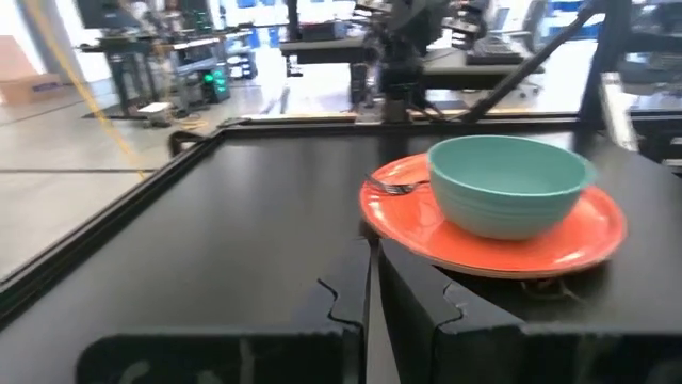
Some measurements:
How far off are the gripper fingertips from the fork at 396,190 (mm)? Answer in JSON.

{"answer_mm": 322}

